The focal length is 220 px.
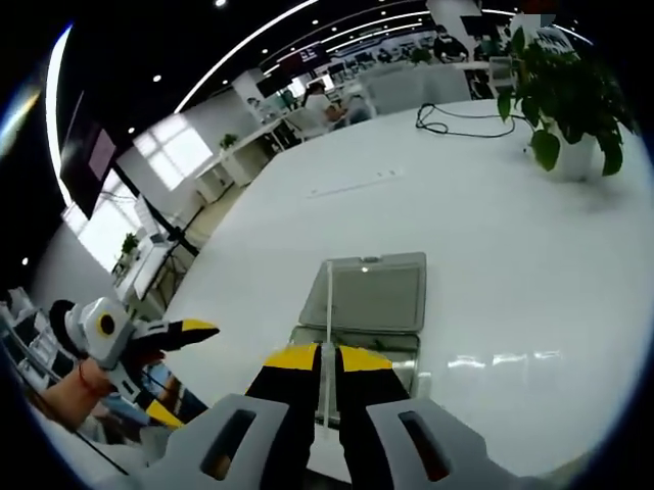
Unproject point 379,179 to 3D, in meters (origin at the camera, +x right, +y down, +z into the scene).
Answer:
(0.127, -0.173, 0.499)

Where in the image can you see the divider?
(329, 306)

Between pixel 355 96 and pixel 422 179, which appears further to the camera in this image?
pixel 355 96

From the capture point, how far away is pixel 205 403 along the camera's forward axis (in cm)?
28.3

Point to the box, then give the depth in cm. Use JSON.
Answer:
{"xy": [372, 291], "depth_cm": 27.9}

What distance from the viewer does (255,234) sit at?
1.965 feet

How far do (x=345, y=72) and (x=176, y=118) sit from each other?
493.4cm

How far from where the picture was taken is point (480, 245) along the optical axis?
263mm

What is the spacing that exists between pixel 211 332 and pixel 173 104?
617.0 centimetres

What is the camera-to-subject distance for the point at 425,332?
9.11 inches

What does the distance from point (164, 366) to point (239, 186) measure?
12.621ft

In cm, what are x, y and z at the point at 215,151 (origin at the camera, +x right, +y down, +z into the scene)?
(-295.9, -259.0, 471.3)

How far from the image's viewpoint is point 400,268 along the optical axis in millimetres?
282

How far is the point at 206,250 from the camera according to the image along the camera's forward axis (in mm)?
723

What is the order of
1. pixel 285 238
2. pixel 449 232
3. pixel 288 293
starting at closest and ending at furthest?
pixel 449 232 < pixel 288 293 < pixel 285 238

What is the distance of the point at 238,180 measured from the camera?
3.747m

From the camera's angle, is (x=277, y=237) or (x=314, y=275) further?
(x=277, y=237)

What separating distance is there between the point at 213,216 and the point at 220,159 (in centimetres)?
110.3

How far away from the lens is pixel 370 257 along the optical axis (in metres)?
0.309
